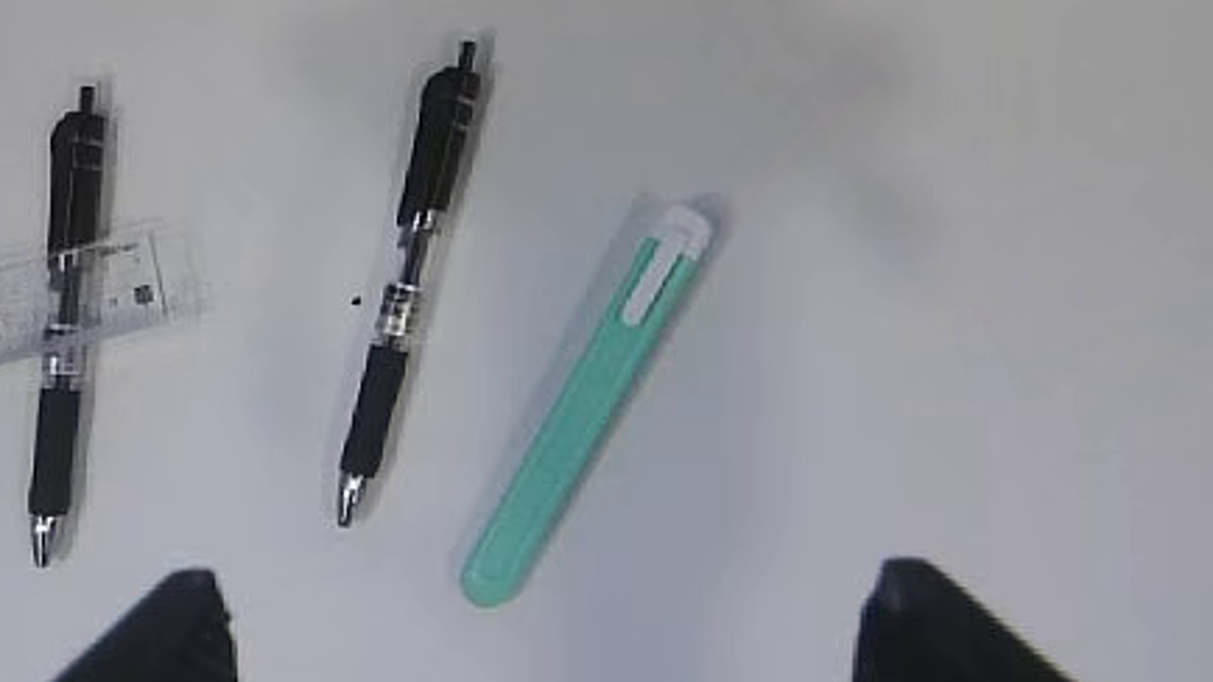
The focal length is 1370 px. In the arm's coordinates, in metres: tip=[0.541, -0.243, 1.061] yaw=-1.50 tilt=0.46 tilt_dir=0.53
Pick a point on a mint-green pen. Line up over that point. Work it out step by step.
Mint-green pen: pixel (663, 266)
Where the gripper would land: (722, 394)
Gap right in the picture ~ -0.015 m
Gap up in the picture ~ 0.036 m
Picture right, in the arm's axes = (cos(yaw), sin(yaw)) = (cos(-1.50), sin(-1.50)) = (0.071, -0.997)
Picture up, in the arm's axes = (-sin(yaw), cos(yaw)) = (0.997, 0.071)
Move = gap right * picture right + gap up * picture up = -0.015 * (0.071, -0.997) + 0.036 * (0.997, 0.071) = (0.035, 0.018) m
Goal = tip + move = (0.541, -0.243) + (0.035, 0.018) = (0.576, -0.225) m
Distance to move = sqrt(0.035**2 + 0.018**2) = 0.039 m
Lined up before the move (within 0.02 m)? 0.039 >= 0.02, so no
